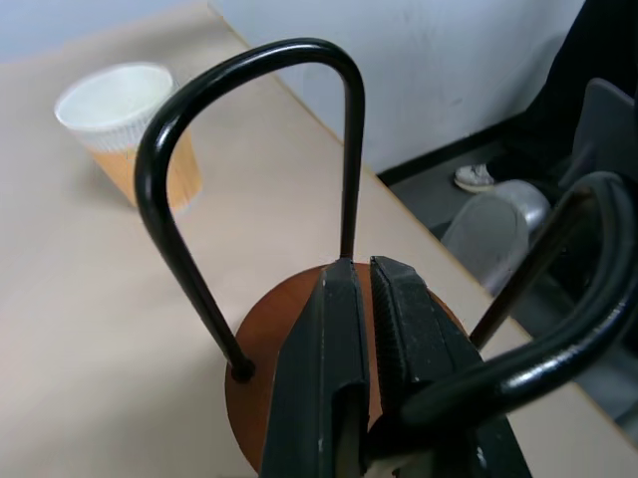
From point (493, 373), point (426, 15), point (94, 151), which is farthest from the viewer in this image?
point (426, 15)

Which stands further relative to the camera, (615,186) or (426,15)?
(426,15)

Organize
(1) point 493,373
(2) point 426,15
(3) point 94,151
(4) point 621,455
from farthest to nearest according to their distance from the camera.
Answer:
(2) point 426,15 → (3) point 94,151 → (4) point 621,455 → (1) point 493,373

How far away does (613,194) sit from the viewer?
6.6 cm

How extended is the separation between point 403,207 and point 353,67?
191 mm

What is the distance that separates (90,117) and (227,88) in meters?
0.228

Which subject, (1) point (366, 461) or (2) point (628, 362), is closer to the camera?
(1) point (366, 461)

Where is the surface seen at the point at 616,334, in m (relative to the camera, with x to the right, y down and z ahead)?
(0.041, 0.013, 0.054)

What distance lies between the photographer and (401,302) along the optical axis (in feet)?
0.238

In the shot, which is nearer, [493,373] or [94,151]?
[493,373]

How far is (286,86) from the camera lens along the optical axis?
37.7 centimetres

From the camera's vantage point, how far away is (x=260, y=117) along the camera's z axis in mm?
350

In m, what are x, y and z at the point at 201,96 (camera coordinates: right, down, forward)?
(-0.021, -0.026, 0.071)

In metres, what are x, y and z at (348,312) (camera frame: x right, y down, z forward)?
(0.005, 0.013, 0.071)

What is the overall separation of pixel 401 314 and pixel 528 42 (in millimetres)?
1227

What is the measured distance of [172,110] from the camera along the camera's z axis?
70 millimetres

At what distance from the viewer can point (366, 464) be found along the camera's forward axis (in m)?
0.065

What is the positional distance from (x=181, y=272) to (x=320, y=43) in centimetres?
5.6

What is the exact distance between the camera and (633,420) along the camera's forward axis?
29.7 centimetres

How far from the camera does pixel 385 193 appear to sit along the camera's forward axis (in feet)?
0.922

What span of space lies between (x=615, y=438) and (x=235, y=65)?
221 mm

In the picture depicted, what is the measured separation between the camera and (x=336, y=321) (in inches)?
2.70

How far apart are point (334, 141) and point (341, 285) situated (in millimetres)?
259
